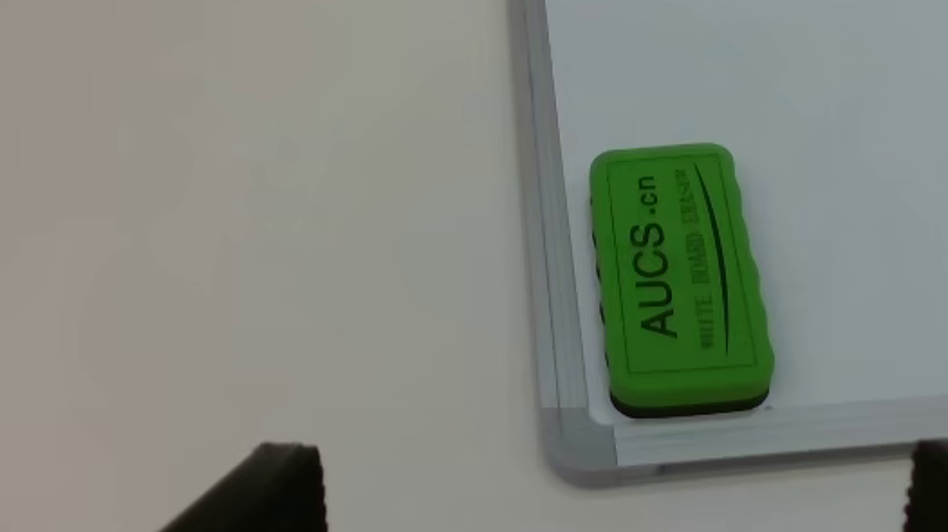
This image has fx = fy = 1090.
Jaw opening for the green eraser in centimeters? A rough figure will do. -> Around 6cm.
